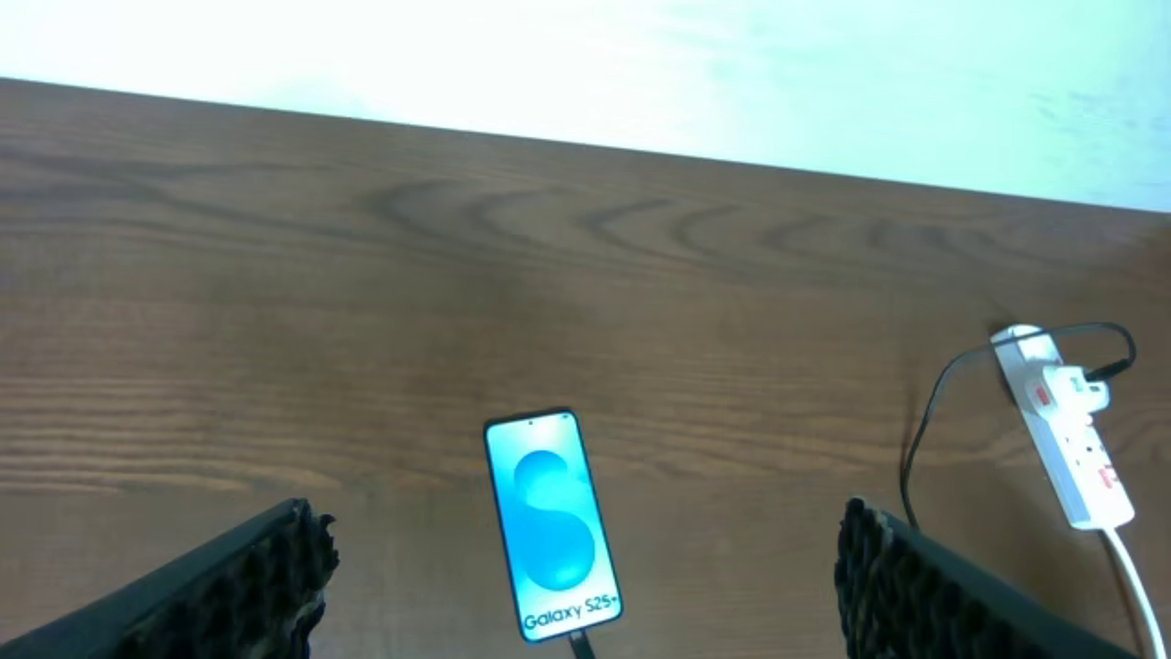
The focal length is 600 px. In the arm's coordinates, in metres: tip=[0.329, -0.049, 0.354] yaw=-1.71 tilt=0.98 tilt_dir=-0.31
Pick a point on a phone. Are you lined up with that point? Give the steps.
Phone: at (562, 577)
Going straight down, the gripper lands at: (458, 629)
Offset right in the picture: about 0.069 m
Offset up in the picture: about 0.035 m
Picture right, in the arm's axes = (cos(yaw), sin(yaw)) = (cos(-1.71), sin(-1.71)) = (-0.139, -0.990)
Picture up, in the arm's axes = (-sin(yaw), cos(yaw)) = (0.990, -0.139)
Move = offset right * picture right + offset up * picture up = 0.069 * (-0.139, -0.990) + 0.035 * (0.990, -0.139) = (0.025, -0.073) m
Goal = tip + move = (0.329, -0.049) + (0.025, -0.073) = (0.354, -0.122) m
Length of the move = sqrt(0.025^2 + (-0.073)^2) = 0.077 m
Lined up (within 0.02 m)? 0.077 >= 0.02, so no
